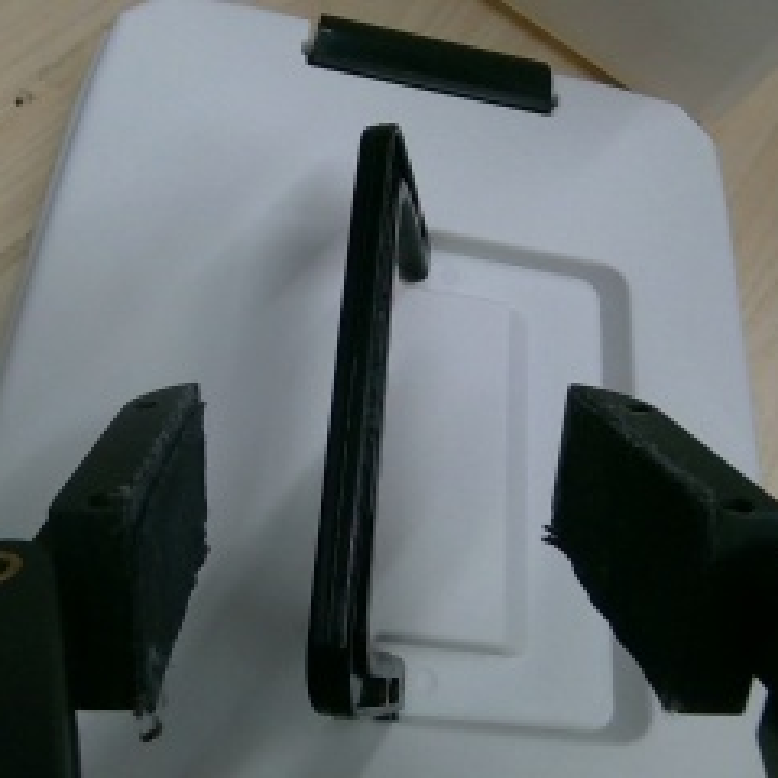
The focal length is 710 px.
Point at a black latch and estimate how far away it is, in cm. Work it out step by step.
Location: (429, 59)
Edge pixels: (311, 38), (552, 91)
Size in pixels = √((552 − 311)² + (91 − 38)²) = 247 px
Real size ≈ 6.9 cm
Depth = focal length × real size / size in pixels = 710 × 6.9 / 247 = 19.8 cm
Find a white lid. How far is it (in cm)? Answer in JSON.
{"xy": [189, 244], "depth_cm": 16.7}
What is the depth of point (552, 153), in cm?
19.1
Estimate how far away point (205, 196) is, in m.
0.17
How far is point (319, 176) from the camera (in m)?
0.18
